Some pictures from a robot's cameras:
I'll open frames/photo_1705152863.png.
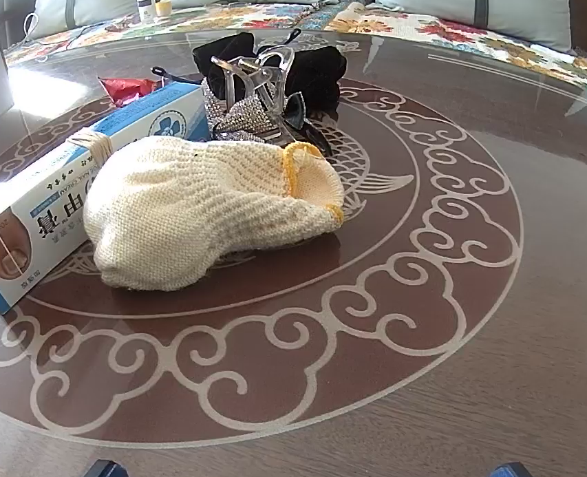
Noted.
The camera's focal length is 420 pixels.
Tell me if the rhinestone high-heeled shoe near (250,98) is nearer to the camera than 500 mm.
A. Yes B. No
A. Yes
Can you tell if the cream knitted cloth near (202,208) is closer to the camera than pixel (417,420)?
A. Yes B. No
B. No
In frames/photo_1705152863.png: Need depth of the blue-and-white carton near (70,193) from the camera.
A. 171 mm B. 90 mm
A. 171 mm
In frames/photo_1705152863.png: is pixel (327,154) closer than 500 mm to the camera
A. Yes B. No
A. Yes
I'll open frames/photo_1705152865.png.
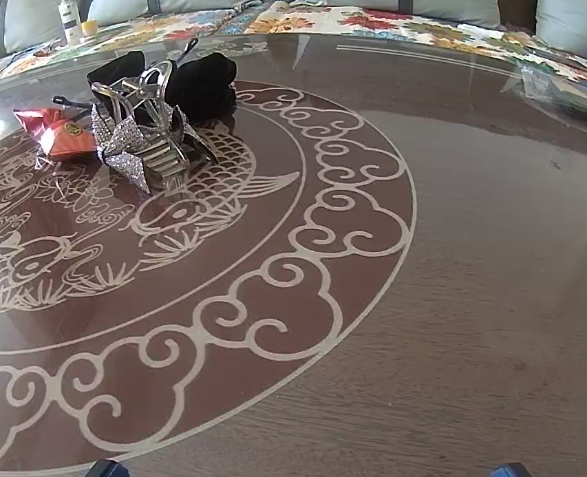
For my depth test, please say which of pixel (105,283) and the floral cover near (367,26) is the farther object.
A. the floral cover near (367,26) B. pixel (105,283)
A. the floral cover near (367,26)
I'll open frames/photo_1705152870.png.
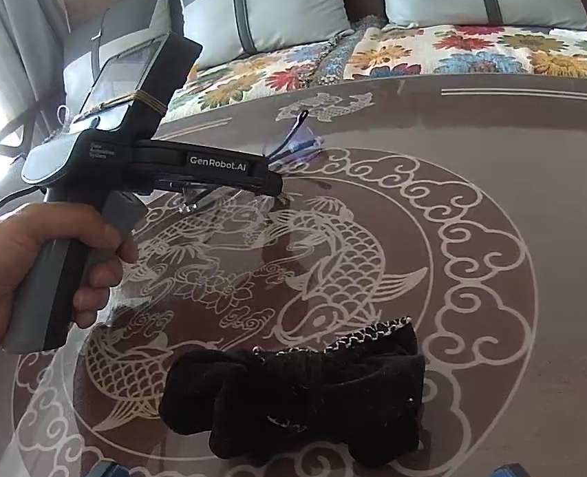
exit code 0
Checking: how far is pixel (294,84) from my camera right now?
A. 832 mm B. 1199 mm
A. 832 mm
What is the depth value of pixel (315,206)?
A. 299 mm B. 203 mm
A. 299 mm
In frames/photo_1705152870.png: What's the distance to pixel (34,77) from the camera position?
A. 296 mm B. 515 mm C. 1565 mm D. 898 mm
C. 1565 mm
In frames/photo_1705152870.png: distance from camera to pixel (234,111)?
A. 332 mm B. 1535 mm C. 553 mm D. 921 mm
C. 553 mm
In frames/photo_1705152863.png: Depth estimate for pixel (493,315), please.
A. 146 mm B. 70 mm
A. 146 mm
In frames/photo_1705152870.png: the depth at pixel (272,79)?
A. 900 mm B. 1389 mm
A. 900 mm
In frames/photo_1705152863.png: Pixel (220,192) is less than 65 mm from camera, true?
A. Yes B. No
B. No
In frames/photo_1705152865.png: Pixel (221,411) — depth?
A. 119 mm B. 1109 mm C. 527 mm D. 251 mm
A. 119 mm
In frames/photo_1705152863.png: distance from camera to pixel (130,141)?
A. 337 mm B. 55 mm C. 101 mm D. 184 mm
D. 184 mm
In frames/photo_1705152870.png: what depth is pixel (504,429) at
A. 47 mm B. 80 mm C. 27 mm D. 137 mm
D. 137 mm
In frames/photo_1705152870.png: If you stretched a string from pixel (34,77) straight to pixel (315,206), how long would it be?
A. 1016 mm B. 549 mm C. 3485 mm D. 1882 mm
D. 1882 mm
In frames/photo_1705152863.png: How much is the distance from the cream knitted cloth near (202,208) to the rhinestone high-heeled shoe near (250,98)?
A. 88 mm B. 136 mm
A. 88 mm
